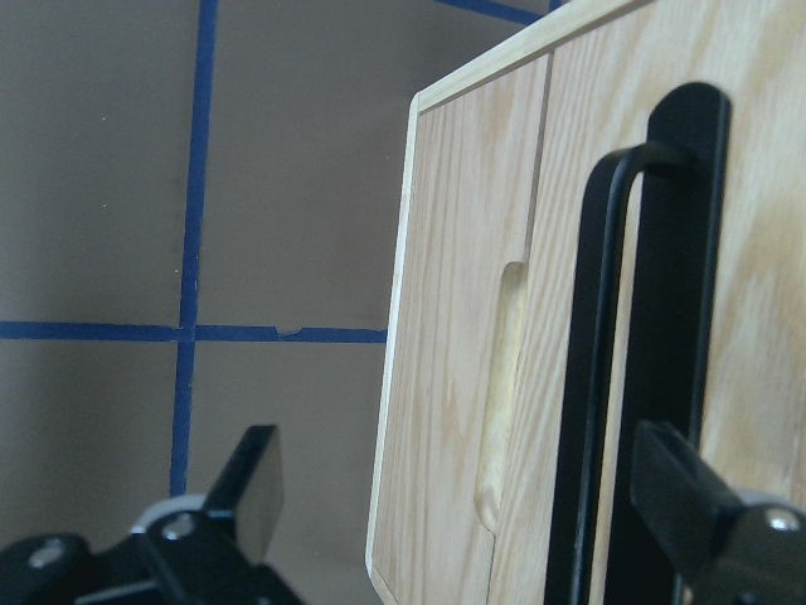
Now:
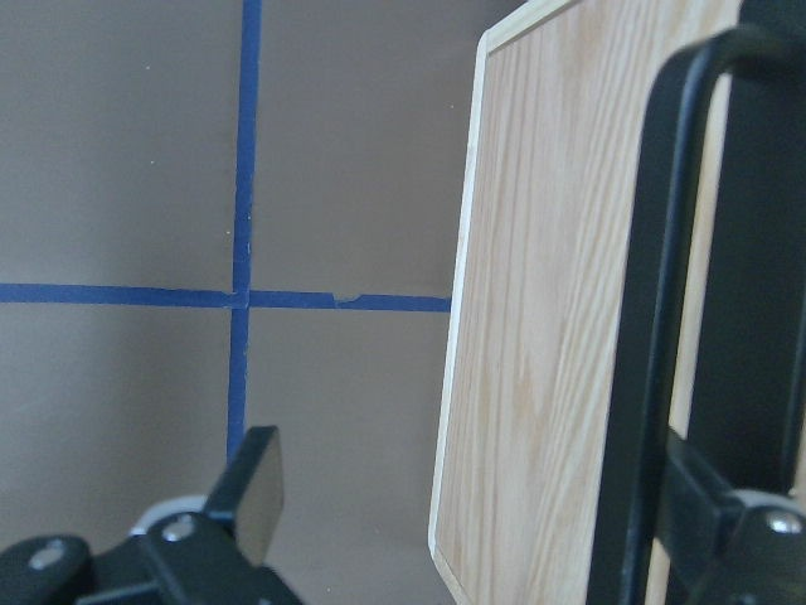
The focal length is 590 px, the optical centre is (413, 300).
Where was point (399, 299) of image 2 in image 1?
[339, 332]
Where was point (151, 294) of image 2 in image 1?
[100, 329]
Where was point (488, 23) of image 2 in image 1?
[419, 86]
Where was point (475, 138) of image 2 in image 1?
[407, 186]
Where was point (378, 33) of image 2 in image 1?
[319, 91]
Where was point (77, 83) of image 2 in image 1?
[32, 130]
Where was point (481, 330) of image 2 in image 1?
[414, 360]
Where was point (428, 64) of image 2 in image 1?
[365, 120]
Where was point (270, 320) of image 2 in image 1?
[215, 353]
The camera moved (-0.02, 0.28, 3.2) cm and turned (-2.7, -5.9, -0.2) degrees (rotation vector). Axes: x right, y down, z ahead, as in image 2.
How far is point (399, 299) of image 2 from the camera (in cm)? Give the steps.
In image 1: (339, 332)
Lens distortion: small
Without the rotation = (339, 332) rotated by (2.7, 5.9, 0.2) degrees = (400, 304)
Shift in y = 304 - 299 = 5 px, too small to triangulate
Depth ≈ 36.1 cm
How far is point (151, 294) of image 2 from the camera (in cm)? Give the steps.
In image 1: (100, 329)
Lens distortion: small
Without the rotation = (100, 329) rotated by (2.7, 5.9, 0.2) degrees = (174, 300)
Shift in x = 174 - 151 = 23 px
Pixels from centre = 174 - 413 = -239 px
Depth = (focal length * move right - pixels from centre * move ahead) / shift = (590 * (-0.02) - (-239) * 3.2) / 23 = (-11.8 - (-764.8)) / 23 = 753 / 23 = 32.7 cm
